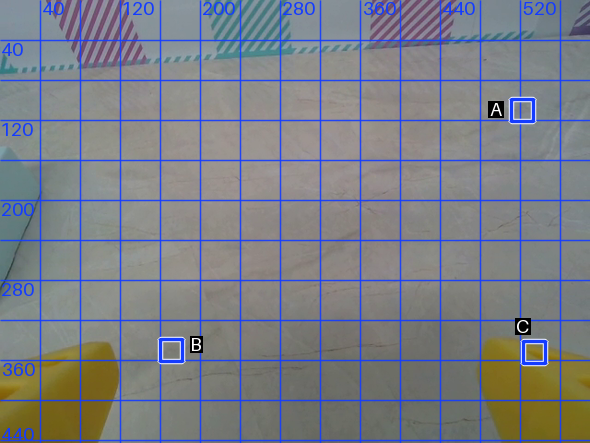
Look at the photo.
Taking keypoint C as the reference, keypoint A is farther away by twenty centimetres.
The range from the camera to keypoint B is eighteen centimetres.
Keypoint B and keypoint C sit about fifteen centimetres from each other.
